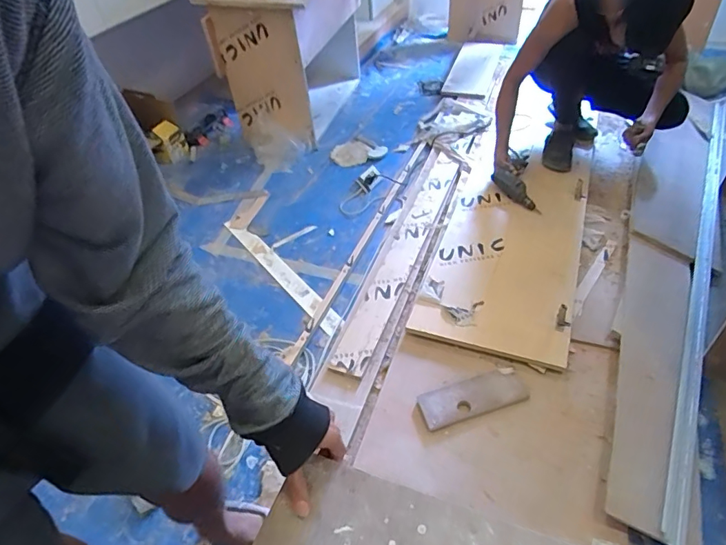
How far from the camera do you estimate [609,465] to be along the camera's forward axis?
107.6 centimetres

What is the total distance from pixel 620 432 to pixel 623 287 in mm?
501

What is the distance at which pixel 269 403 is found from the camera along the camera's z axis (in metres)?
0.508

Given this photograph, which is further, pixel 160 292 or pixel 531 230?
pixel 531 230

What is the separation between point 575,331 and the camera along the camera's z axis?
4.385ft

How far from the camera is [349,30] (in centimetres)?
260.5

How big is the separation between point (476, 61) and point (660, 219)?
4.428 ft

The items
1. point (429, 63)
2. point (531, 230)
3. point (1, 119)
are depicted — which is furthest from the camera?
point (429, 63)

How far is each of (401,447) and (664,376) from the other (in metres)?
0.700

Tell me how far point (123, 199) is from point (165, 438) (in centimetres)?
38.4

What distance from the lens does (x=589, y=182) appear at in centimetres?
178.4

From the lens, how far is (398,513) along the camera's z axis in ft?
1.761

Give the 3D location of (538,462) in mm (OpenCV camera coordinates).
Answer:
(411, 445, 1103)

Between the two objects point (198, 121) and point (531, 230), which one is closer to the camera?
point (531, 230)

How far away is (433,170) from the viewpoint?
198.7 cm

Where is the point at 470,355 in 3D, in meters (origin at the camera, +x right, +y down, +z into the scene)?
(0.301, 0.231, 1.323)

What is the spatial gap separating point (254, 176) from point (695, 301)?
5.698 ft

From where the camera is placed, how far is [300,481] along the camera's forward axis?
1.785 ft

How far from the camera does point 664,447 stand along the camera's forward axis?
1070 mm

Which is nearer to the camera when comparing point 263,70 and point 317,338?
point 317,338

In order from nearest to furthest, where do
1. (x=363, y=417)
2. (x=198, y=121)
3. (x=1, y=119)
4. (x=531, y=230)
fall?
(x=1, y=119) → (x=363, y=417) → (x=531, y=230) → (x=198, y=121)

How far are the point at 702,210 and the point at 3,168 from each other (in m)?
1.970

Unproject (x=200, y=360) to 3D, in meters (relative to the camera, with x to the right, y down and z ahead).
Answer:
(-0.160, 0.087, 0.492)
